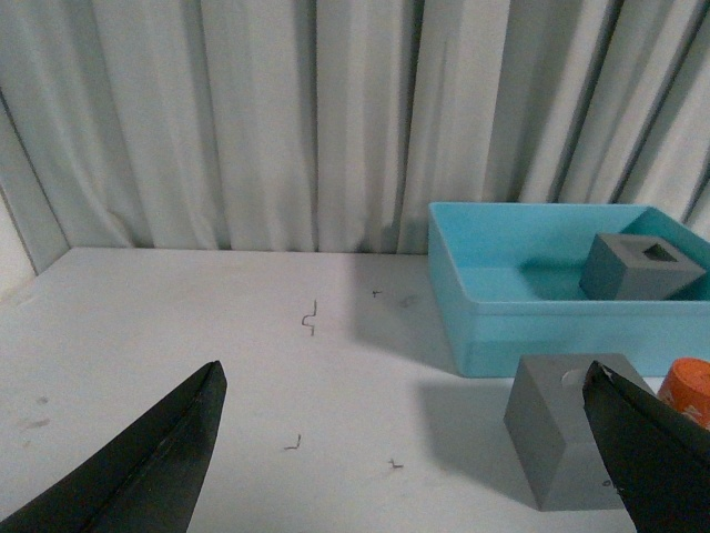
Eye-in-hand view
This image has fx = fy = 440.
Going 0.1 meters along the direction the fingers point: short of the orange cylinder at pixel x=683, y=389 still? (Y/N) Y.
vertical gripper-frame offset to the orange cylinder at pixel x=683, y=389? 0.182 meters down.
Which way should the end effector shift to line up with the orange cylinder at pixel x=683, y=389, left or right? Right.
